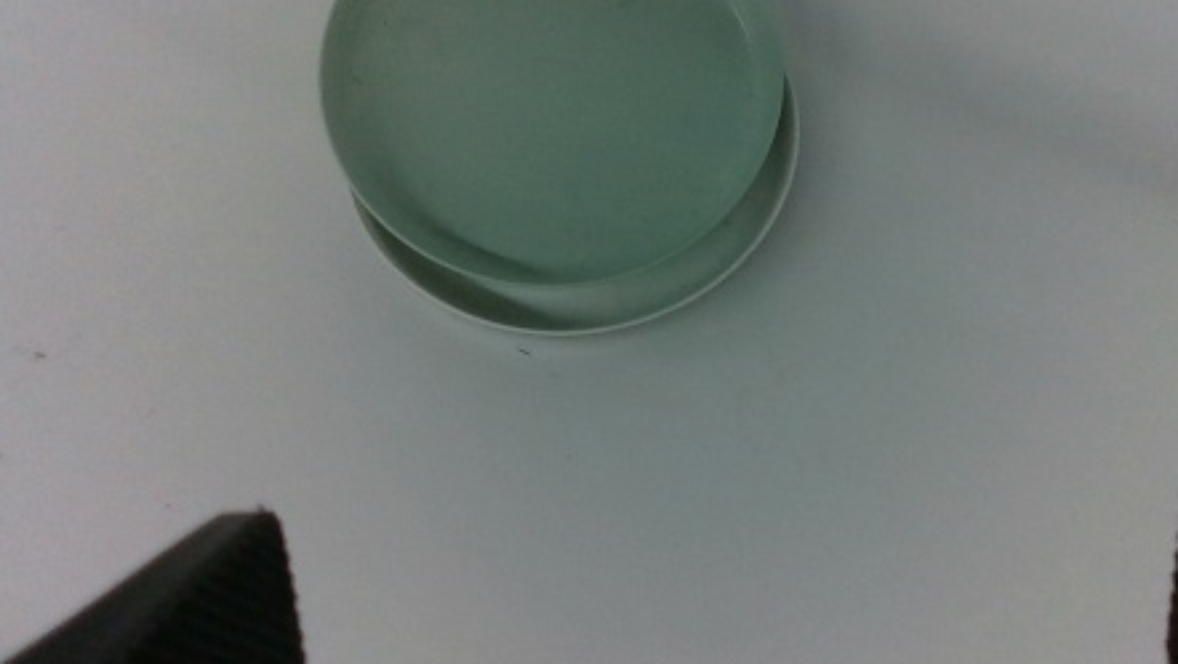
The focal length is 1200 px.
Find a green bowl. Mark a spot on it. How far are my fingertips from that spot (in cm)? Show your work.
Where the fingertips would meet: at (747, 619), depth ≈ 11.9 cm
Green bowl: at (553, 76), depth ≈ 52.0 cm
Forward = object depth - fingertip depth = 52.0 - 11.9 = 40.1 cm
Right of the fingertips ≈ -5.9 cm
Down from the fingertips ≈ -12.6 cm
Distance = √(forward² + right² + down²) = √(40.1² + (-5.9)² + (-12.6)²) = 42.4 cm
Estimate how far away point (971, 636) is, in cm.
42.0
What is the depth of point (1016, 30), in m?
0.529
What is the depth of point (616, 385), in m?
0.465
